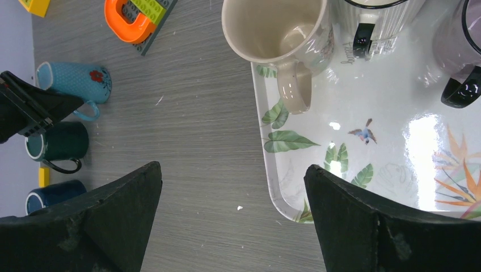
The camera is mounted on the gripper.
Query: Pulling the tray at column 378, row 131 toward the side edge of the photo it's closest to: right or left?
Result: right
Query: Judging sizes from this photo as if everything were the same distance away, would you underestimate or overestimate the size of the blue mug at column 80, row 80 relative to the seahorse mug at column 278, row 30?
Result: underestimate
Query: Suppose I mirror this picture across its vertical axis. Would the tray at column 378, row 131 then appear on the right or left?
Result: left
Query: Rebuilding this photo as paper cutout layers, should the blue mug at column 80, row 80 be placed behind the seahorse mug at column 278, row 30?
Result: yes
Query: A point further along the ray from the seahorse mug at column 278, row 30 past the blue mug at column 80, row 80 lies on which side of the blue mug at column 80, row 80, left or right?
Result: left
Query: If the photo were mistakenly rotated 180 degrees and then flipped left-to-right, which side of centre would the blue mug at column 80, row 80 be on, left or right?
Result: left
